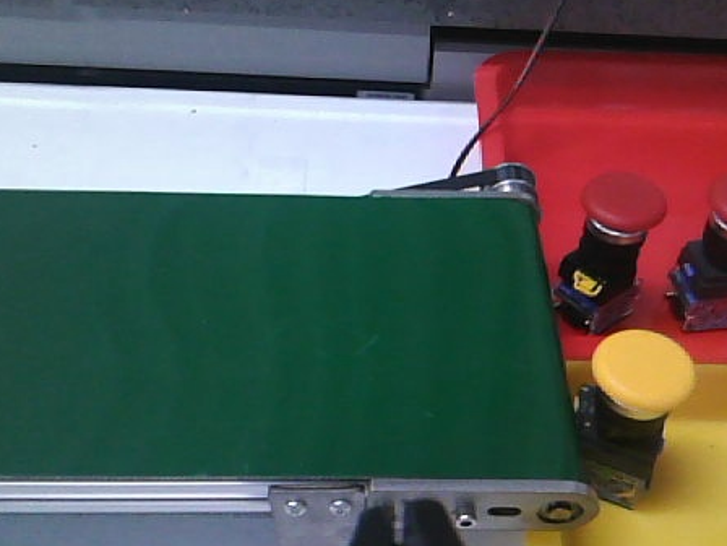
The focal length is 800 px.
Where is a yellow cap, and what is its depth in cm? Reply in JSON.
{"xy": [643, 371], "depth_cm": 29.5}
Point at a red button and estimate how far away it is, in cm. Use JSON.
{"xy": [622, 200], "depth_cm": 35.6}
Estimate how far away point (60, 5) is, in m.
0.490
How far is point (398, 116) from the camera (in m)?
0.527
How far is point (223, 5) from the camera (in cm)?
48.6
